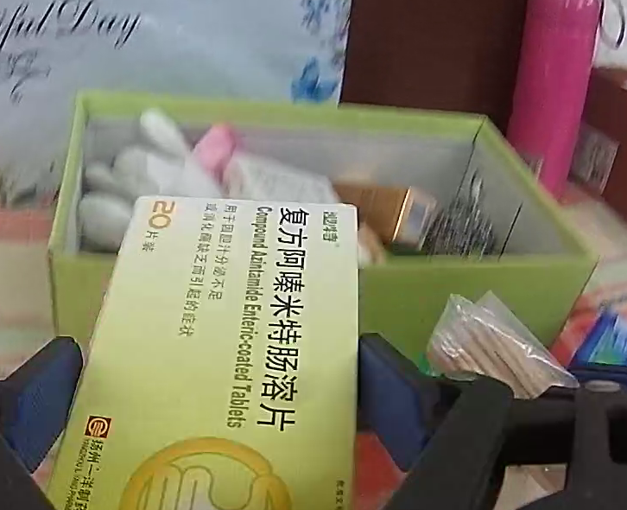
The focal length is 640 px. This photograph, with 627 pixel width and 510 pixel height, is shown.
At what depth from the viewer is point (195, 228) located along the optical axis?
6.77 inches

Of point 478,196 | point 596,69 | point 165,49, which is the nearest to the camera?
point 165,49

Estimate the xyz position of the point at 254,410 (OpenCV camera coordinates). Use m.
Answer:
(-0.012, 0.033, 0.135)

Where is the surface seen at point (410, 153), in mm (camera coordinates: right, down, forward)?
(69, -70, 443)

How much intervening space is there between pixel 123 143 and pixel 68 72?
69mm

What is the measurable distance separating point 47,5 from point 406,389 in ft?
1.177

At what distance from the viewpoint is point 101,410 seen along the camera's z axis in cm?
13.3

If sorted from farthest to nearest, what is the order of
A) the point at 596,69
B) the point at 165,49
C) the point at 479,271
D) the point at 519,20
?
the point at 596,69 > the point at 519,20 > the point at 165,49 > the point at 479,271

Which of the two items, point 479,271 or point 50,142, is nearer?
point 479,271

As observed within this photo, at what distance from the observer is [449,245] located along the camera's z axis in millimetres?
384

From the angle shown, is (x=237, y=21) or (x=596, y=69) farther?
(x=596, y=69)

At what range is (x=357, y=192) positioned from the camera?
1.385 ft

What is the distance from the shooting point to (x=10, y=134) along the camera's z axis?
0.407 metres

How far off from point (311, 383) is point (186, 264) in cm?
4.7

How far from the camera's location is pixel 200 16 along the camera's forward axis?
0.409 m

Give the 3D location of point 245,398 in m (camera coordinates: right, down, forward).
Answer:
(-0.014, 0.031, 0.137)

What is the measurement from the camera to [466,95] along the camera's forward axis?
1.731ft

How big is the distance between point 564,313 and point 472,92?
0.248 m

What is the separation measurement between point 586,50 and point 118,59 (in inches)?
14.46

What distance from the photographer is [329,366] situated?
144mm

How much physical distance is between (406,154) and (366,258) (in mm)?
127

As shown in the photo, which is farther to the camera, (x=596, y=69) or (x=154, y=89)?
(x=596, y=69)

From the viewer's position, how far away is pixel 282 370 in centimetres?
14.2
